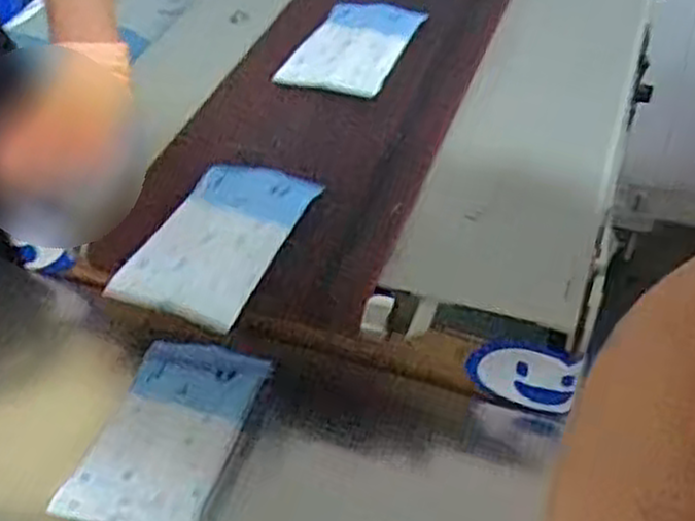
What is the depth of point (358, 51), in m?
0.699
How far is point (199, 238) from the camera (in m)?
0.530
